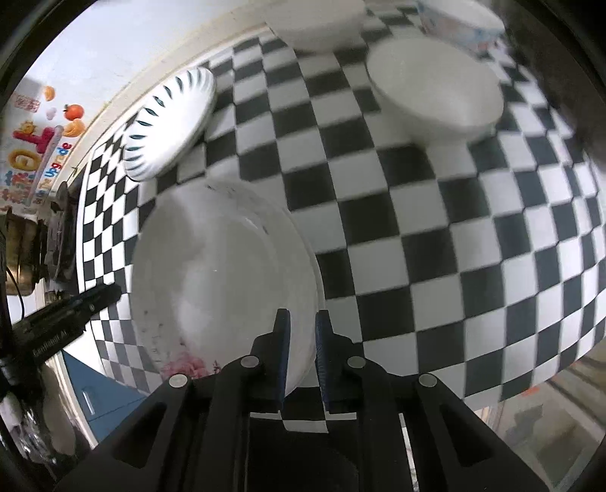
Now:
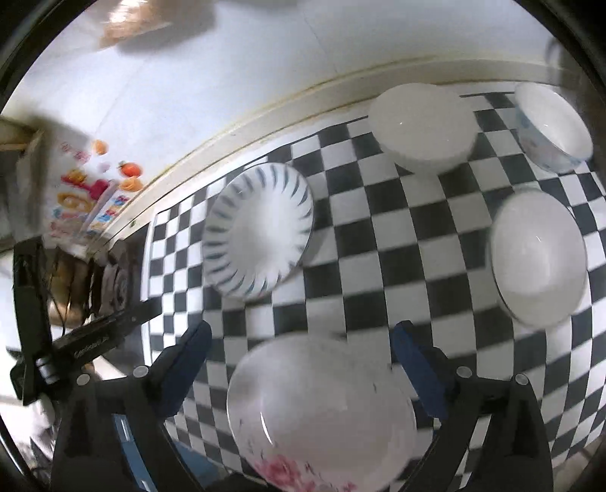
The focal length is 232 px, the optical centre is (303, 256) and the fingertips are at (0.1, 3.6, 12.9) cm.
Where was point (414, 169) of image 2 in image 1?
[305, 43]
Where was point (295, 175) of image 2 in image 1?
[205, 72]
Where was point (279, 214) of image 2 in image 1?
[191, 106]
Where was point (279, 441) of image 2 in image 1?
[187, 340]
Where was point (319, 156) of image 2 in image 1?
[231, 60]
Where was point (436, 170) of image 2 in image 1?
[329, 44]
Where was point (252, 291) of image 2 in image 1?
[160, 166]
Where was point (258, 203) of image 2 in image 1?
[174, 105]
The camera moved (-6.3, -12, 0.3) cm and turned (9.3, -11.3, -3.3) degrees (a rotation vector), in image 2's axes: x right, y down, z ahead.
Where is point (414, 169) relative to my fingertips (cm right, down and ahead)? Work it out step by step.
In image 1: (305, 43)
Lens distortion: too large to triangulate
Depth ≈ 21.3 cm
Right of the camera ≈ 11.8 cm
Down from the camera ≈ -9.3 cm
From the fingertips = (right, down, depth) - fingertips = (11.8, -9.3, 21.3) - (0.1, 3.6, 12.9) = (11.7, -12.9, 8.4) cm
Between the fingers? no
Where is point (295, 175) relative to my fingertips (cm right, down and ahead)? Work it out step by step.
In image 1: (205, 72)
Lens distortion: too large to triangulate
Depth ≈ 29.6 cm
Right of the camera ≈ -1.1 cm
Down from the camera ≈ -10.9 cm
From the fingertips = (right, down, depth) - fingertips = (-1.1, -10.9, 29.6) - (0.1, 3.6, 12.9) = (-1.2, -14.5, 16.7) cm
Between the fingers? no
